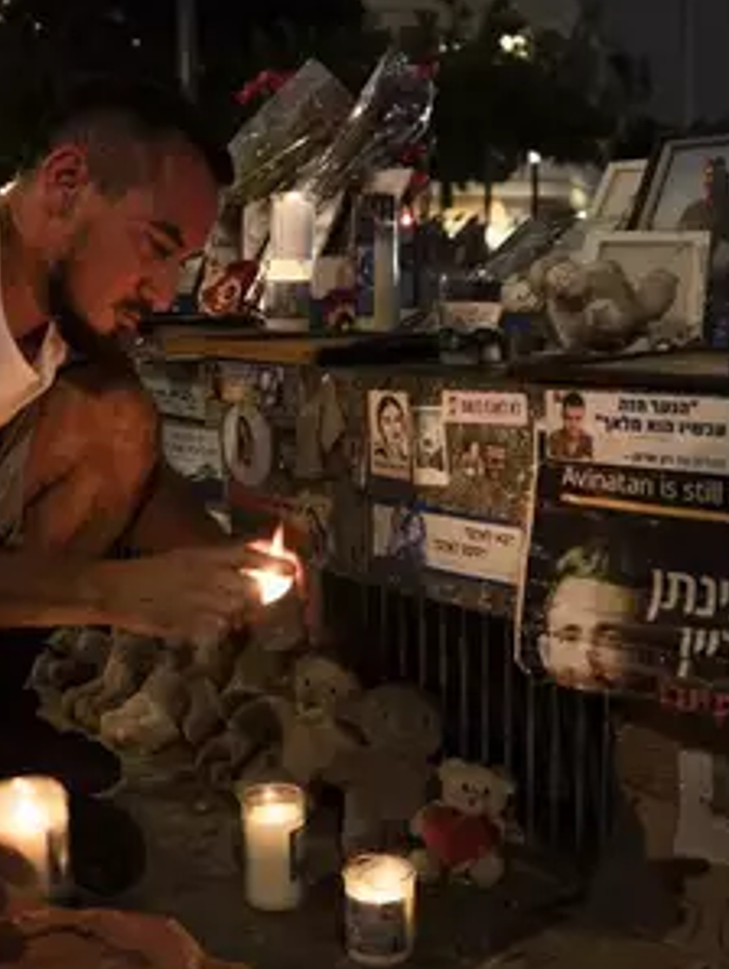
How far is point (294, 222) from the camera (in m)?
3.885
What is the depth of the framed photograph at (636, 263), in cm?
318.2
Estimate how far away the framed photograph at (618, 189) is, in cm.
405.1
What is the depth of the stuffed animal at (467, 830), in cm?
306.2
